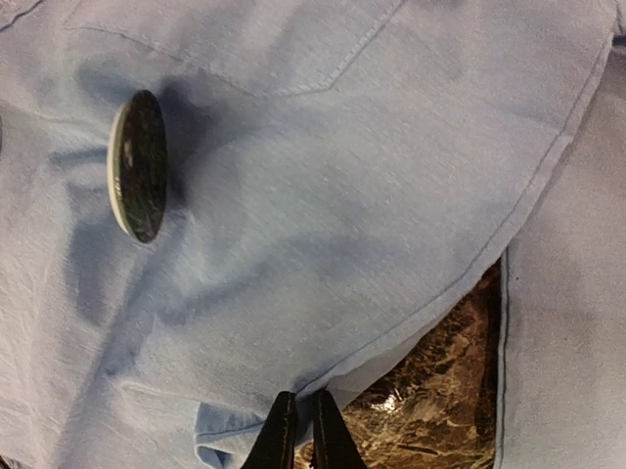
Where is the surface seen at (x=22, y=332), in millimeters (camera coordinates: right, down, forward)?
(-101, 35, 86)

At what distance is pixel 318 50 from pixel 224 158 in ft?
0.138

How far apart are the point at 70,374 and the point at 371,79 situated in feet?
0.454

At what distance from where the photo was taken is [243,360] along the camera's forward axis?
99mm

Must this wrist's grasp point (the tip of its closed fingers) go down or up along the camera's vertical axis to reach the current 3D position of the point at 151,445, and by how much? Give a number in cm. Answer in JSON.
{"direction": "down", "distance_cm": 4.0}

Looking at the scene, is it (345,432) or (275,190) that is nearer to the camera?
(345,432)

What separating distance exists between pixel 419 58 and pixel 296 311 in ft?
0.269

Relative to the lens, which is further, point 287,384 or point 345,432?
point 287,384

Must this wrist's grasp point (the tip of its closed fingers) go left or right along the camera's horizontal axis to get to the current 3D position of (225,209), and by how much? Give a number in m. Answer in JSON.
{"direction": "left", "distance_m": 0.024}

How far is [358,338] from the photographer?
9.6 cm

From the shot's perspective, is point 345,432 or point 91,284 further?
point 91,284

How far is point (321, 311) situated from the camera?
9.6 cm

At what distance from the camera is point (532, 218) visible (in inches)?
3.44

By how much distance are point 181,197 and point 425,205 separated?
0.237 ft

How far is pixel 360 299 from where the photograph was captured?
0.094 metres

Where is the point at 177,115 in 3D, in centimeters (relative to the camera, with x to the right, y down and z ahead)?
(-3.9, -3.7, 9.4)

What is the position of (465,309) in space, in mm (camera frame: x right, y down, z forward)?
(51, 23, 96)

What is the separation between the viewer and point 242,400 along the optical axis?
10.2 centimetres

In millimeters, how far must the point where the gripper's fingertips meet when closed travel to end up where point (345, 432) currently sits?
27

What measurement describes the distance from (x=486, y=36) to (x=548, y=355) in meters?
0.107

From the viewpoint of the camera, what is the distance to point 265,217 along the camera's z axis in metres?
0.096

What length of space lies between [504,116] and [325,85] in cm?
5.3

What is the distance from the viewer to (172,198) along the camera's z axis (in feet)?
0.322

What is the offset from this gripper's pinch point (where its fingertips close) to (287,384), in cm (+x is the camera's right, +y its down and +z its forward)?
(-0.6, -0.4, 0.6)

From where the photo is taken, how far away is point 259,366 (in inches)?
3.90
